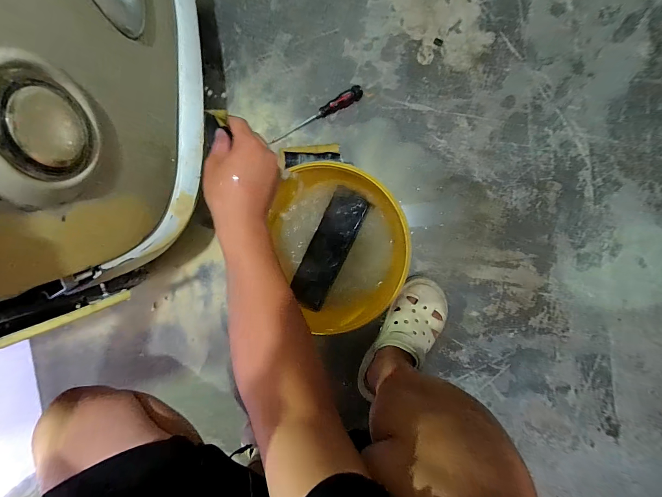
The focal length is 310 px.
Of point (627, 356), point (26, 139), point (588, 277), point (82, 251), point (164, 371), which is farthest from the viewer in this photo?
point (164, 371)

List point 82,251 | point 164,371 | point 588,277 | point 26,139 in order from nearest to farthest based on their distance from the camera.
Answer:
point 26,139 < point 82,251 < point 588,277 < point 164,371

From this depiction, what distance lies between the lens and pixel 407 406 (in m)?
0.36

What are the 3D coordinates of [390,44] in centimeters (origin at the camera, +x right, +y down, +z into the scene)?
(12.9, -44.3, 66.4)

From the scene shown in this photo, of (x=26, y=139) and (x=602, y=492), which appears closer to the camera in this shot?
(x=26, y=139)

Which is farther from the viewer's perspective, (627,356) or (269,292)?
(627,356)

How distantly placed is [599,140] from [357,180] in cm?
51.9

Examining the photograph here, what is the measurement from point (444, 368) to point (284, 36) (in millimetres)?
829

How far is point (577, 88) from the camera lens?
62.3 cm

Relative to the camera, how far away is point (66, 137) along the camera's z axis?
27.4cm

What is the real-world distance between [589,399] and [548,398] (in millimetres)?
82

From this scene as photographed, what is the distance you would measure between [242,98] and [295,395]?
0.65m

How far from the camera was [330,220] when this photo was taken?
1.786ft

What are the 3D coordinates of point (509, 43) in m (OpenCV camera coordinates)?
(0.371, -0.426, 0.637)

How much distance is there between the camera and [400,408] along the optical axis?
0.37m

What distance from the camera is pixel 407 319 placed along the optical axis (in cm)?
62.6

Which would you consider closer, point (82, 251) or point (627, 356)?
point (82, 251)

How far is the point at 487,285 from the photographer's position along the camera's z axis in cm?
67.1

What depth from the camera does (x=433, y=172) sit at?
680mm

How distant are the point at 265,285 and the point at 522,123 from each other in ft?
2.10

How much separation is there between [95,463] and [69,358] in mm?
456

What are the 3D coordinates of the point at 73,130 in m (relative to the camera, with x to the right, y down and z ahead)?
(-0.236, -0.108, 0.280)

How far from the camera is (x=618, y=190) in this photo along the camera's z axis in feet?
2.01
